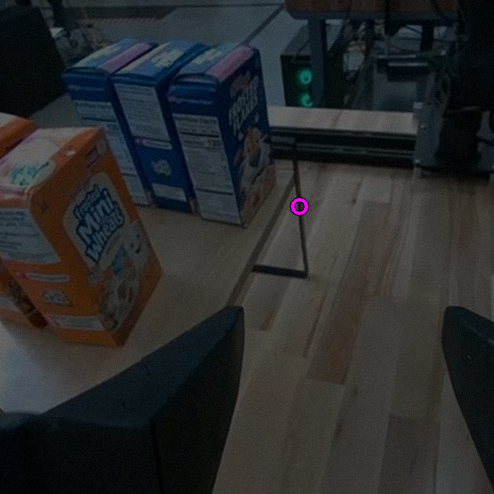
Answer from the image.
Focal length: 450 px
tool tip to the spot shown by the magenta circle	0.441 metres
